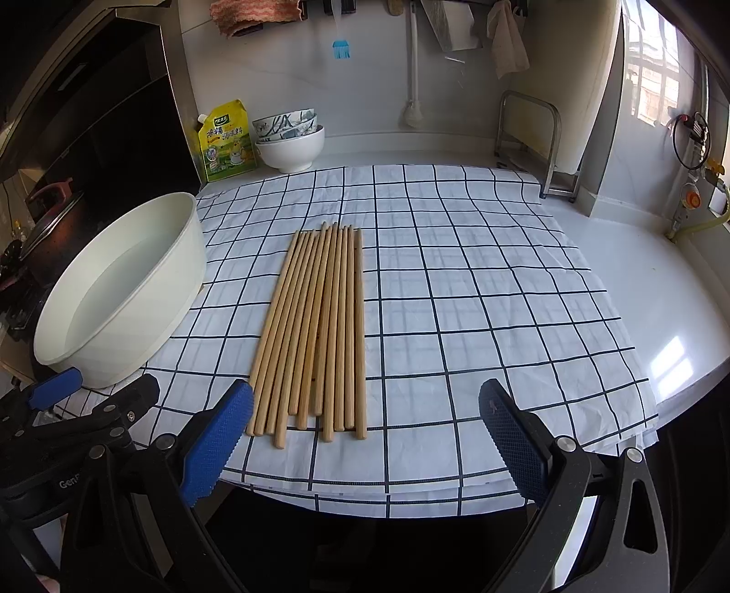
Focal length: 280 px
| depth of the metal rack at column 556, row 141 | 30 cm |
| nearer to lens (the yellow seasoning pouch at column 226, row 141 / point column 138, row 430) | Point column 138, row 430 |
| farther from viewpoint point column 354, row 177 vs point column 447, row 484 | Point column 354, row 177 |
